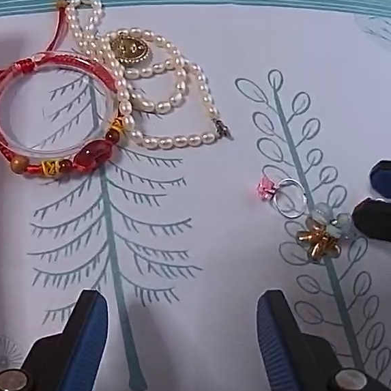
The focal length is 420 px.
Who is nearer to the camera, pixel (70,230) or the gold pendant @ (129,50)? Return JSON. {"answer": "pixel (70,230)"}
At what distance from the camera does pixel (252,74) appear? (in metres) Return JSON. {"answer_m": 0.204}
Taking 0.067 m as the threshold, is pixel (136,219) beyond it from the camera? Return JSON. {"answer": true}
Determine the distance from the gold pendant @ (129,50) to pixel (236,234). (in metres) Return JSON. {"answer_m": 0.101}
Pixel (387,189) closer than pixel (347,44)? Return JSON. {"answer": true}
